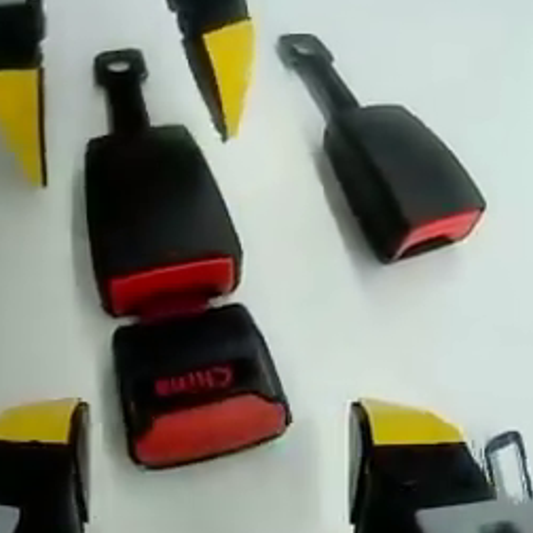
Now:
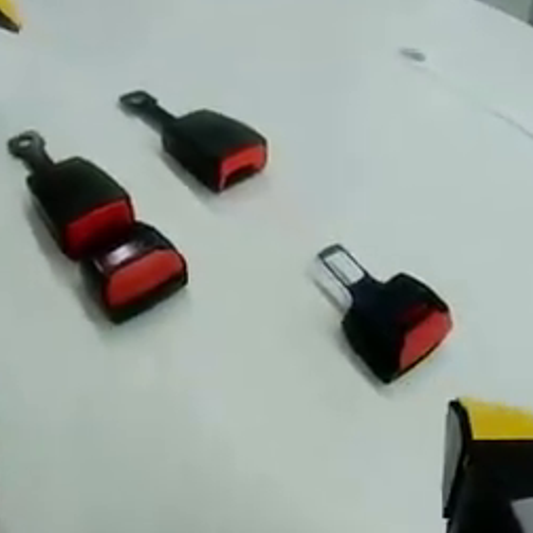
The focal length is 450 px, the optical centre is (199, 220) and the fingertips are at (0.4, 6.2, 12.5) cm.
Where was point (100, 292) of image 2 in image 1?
[130, 426]
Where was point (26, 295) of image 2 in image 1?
[30, 349]
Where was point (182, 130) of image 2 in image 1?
[363, 132]
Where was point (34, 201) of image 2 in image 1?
[83, 192]
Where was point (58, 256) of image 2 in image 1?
[91, 298]
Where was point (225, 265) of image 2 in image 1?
[350, 397]
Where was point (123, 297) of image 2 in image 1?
[164, 458]
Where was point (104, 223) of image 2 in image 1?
[179, 286]
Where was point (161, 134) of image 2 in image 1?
[328, 122]
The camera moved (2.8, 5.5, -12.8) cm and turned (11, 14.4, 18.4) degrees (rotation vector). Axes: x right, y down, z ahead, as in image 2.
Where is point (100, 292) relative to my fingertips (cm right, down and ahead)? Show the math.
Match in image 1: (130, 426)
Lens distortion: large, but it mostly cancels out here
With the camera's turn undone = (130, 426) rotated by (-11, -14.4, -18.4) degrees = (92, 592)
Disparity in y = 592 - 292 = 300 px
Pixels from centre = 592 - 220 = 372 px
Depth = (focal length · move down - pixels from centre · move ahead) / disparity = (450 · 5.5 - 372 · (-12.8)) / 300 = (2475 - (-4761.6)) / 300 = 7236.6 / 300 = 24.1 cm
Right of the camera ≈ -5.5 cm
Down from the camera ≈ 4.0 cm
From the fingertips = (right, down, depth) - fingertips = (-5.5, 4.0, 24.1) - (0.4, 6.2, 12.5) = (-5.9, -2.2, 11.6) cm
Would closing now pinch that exact spot? no
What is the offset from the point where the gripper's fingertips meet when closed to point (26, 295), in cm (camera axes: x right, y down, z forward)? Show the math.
Match in image 1: (30, 349)
Lens distortion: large, but it mostly cancels out here
With the camera's turn undone = (30, 349) rotated by (-11, -14.4, -18.4) degrees = (-59, 555)
Disparity in y = 555 - 295 = 260 px
Pixels from centre = 555 - 220 = 335 px
Depth = (focal length · move down - pixels from centre · move ahead) / disparity = (450 · 5.5 - 335 · (-12.8)) / 260 = (2475 - (-4288)) / 260 = 6763 / 260 = 26.0 cm
Right of the camera ≈ -10.7 cm
Down from the camera ≈ 4.6 cm
From the fingertips = (right, down, depth) - fingertips = (-10.7, 4.6, 26.0) - (0.4, 6.2, 12.5) = (-11.1, -1.6, 13.5) cm
Would closing now pinch that exact spot? no
